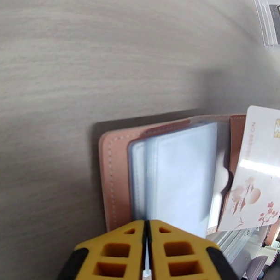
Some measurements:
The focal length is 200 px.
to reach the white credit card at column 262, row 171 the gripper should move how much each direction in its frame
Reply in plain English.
Approximately 2.9 inches right, 0.7 inches up and 0.8 inches forward.
